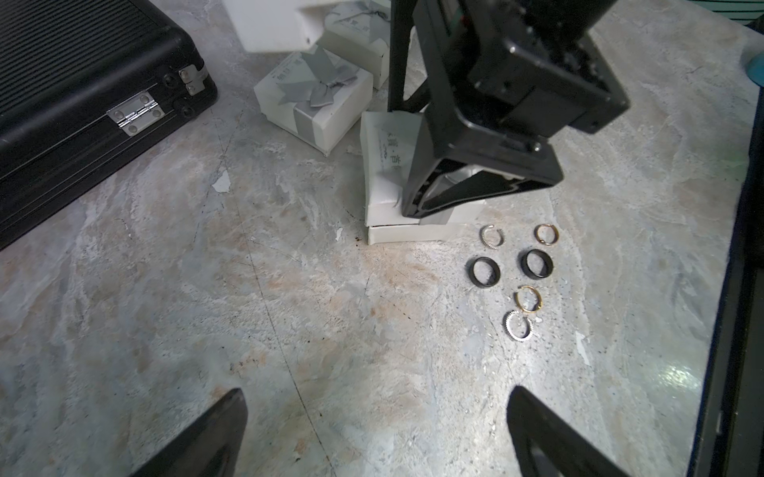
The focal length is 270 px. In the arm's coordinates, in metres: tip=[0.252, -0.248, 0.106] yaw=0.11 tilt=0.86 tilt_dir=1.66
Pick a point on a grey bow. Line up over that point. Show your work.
Grey bow: at (316, 92)
Where the gripper would land: (374, 377)
Offset right in the image ~ -0.047 m
Offset up in the image ~ 0.203 m
Image right, in the arm's axes = (cos(yaw), sin(yaw)) = (cos(0.11), sin(0.11)) = (0.994, 0.110)
Image up, in the arm's axes = (-sin(yaw), cos(yaw)) = (-0.110, 0.994)
Move = offset right * image right + offset up * image up = -0.047 * (0.994, 0.110) + 0.203 * (-0.110, 0.994) = (-0.069, 0.197) m
Target = tip + move = (0.252, -0.248) + (-0.069, 0.197) = (0.183, -0.051) m
Length of the move = sqrt((-0.069)**2 + 0.197**2) = 0.209 m
Lined up before the move (within 0.02 m)? 0.209 >= 0.02, so no
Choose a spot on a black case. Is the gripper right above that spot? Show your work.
Black case: at (86, 53)
Where the gripper would land: (374, 377)
Offset right in the image ~ -0.213 m
Offset up in the image ~ 0.209 m
Image right, in the arm's axes = (cos(yaw), sin(yaw)) = (cos(0.11), sin(0.11)) = (0.994, 0.110)
Image up, in the arm's axes = (-sin(yaw), cos(yaw)) = (-0.110, 0.994)
Move = offset right * image right + offset up * image up = -0.213 * (0.994, 0.110) + 0.209 * (-0.110, 0.994) = (-0.235, 0.184) m
Target = tip + move = (0.252, -0.248) + (-0.235, 0.184) = (0.017, -0.064) m
Length of the move = sqrt((-0.235)**2 + 0.184**2) = 0.298 m
Lined up (within 0.02 m)? 0.298 >= 0.02, so no
